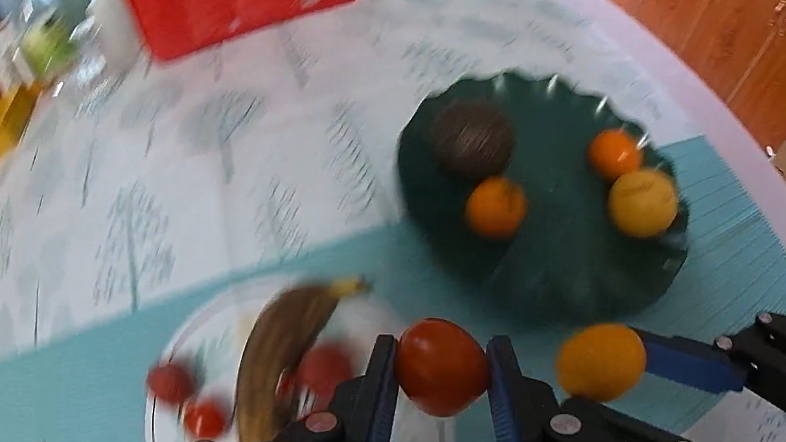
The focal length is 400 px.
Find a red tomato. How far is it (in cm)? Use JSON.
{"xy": [442, 374], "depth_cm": 10.5}
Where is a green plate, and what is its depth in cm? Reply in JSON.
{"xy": [543, 282], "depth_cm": 26.0}
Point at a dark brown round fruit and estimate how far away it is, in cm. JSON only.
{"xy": [473, 140], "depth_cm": 26.0}
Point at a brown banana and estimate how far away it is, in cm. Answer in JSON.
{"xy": [284, 354], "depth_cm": 20.5}
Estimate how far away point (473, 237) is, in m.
0.27
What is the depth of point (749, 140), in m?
0.40
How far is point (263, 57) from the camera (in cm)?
37.5
